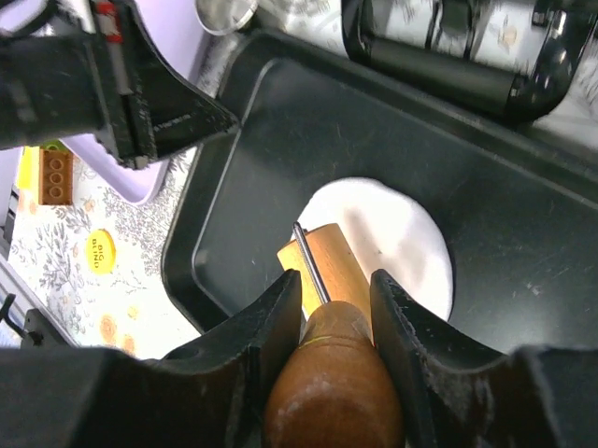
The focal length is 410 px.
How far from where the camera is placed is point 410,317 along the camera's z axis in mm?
94

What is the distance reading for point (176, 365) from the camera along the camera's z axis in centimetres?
6.8

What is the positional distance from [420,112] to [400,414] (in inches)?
8.08

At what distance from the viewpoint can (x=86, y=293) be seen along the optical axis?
1.637 feet

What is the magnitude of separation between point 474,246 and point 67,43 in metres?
0.26

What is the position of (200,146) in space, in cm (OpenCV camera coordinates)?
(-7.8, -6.3, 33.5)

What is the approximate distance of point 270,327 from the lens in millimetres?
91

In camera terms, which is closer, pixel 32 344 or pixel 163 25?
pixel 163 25

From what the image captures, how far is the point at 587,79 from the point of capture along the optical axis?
0.20m

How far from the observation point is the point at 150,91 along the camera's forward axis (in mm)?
271

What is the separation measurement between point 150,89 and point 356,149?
139mm

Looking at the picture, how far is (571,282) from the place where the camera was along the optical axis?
198 millimetres

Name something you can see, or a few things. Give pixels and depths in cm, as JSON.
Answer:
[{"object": "dough", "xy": [400, 238], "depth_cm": 24.3}, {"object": "rolling pin", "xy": [333, 358], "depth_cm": 7.8}, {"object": "yellow disc", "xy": [99, 253], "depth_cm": 46.9}]

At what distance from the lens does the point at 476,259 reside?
8.97 inches

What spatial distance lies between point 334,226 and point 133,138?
13.9cm

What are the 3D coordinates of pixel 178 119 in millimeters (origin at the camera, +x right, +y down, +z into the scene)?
(-83, -73, 294)

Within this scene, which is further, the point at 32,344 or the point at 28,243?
the point at 28,243

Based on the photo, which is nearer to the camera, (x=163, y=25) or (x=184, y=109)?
(x=184, y=109)
